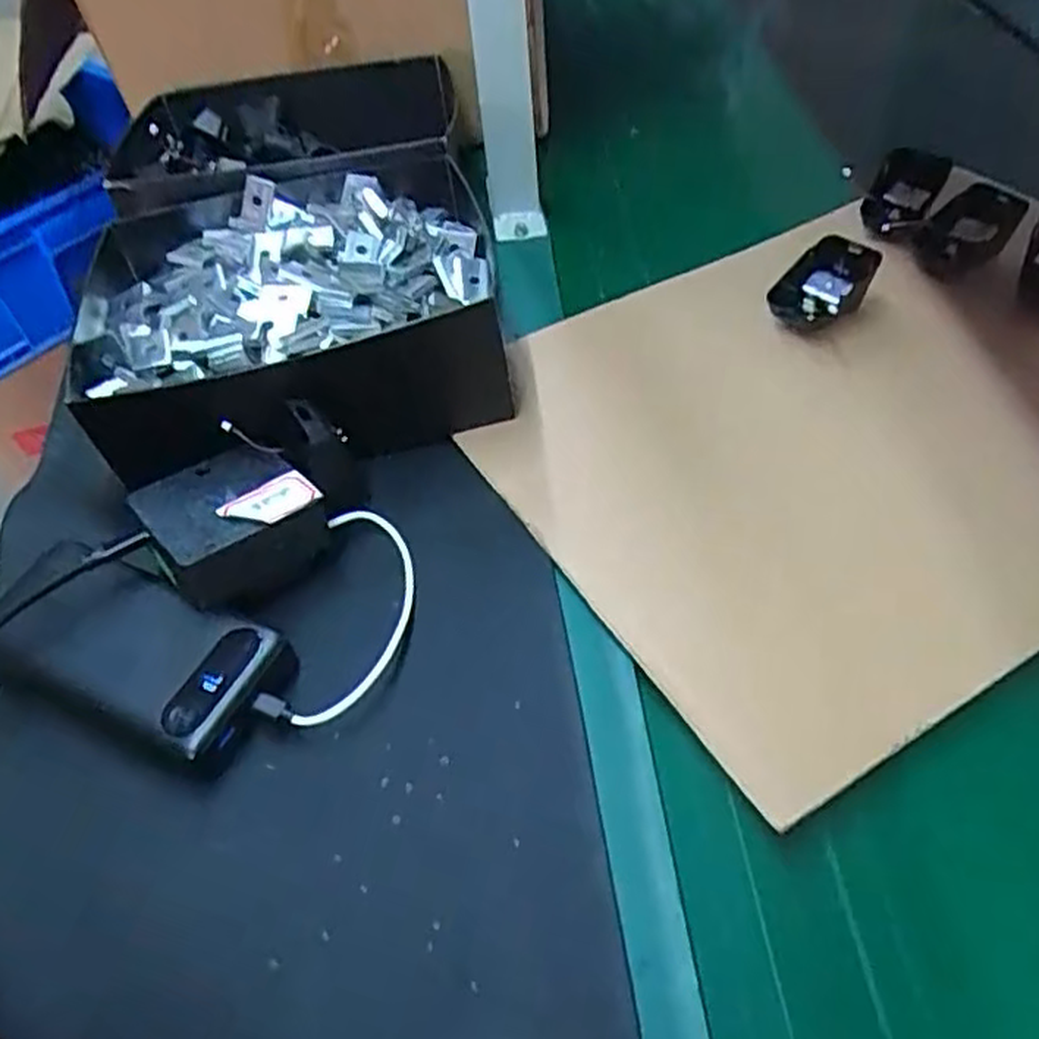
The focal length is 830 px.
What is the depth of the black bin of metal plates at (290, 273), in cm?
54.3
